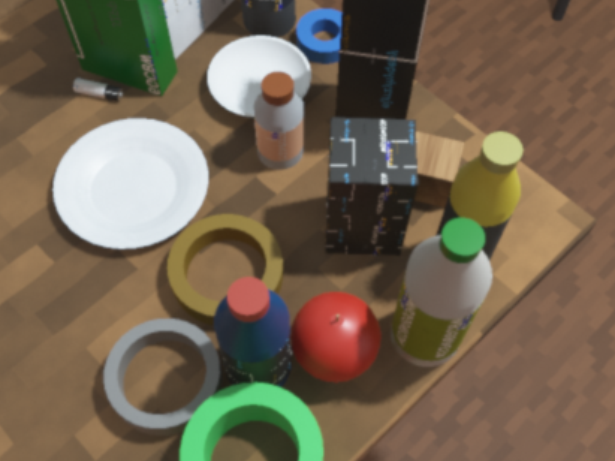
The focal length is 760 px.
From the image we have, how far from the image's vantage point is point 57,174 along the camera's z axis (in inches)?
29.76

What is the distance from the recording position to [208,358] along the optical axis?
2.144ft

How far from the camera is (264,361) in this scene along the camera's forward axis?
58.7 centimetres

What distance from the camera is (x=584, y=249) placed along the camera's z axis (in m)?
1.508

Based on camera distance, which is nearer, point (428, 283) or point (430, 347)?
point (428, 283)

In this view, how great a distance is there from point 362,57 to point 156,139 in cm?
23.0

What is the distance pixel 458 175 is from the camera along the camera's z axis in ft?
2.048

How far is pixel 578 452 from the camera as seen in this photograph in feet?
4.290

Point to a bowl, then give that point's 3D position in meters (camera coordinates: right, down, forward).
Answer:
(249, 68), at (-0.063, -0.175, 0.840)

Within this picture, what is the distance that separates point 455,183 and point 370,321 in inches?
5.22

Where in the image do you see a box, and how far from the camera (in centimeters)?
(370, 184), 62.6 centimeters

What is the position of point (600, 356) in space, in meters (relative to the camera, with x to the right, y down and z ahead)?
(0.542, 0.233, 1.396)

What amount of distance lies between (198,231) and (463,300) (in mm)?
271

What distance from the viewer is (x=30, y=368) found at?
0.673 m

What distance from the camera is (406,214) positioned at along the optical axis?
0.665 metres

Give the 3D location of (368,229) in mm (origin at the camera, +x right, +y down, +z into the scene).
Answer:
(56, 0, 690)

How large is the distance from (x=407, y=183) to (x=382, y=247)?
4.31 inches
